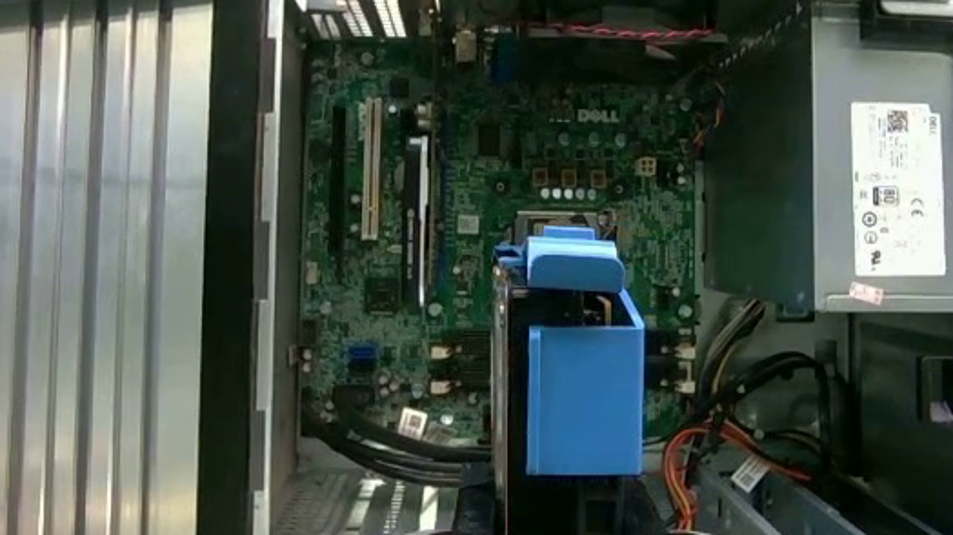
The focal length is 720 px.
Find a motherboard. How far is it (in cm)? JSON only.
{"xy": [570, 137], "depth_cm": 45.5}
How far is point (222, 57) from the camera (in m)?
0.288
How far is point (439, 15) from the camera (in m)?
0.392
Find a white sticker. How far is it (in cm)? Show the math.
Position in the image: (897, 137)
Endpoints: (896, 105), (900, 276)
Size in the image = √((900 - 896)² + (276 - 105)²) = 171 px
True size ≈ 7.7 cm
Distance = focal length × true size / size in the image = 720 × 7.7 / 171 = 32.4 cm
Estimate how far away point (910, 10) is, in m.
0.312
